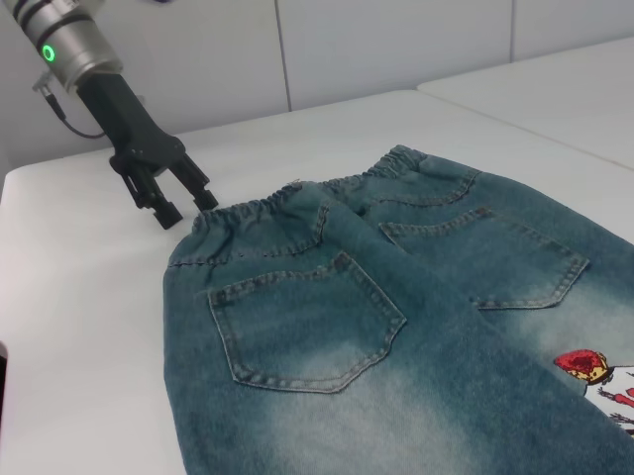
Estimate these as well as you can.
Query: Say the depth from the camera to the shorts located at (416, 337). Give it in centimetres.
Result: 39.0
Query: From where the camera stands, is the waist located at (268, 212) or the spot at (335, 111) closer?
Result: waist located at (268, 212)
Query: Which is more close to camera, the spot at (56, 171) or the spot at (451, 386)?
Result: spot at (451, 386)
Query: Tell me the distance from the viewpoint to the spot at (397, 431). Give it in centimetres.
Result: 33.0
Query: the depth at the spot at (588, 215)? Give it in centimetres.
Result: 51.5
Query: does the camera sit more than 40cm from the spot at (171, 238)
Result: yes
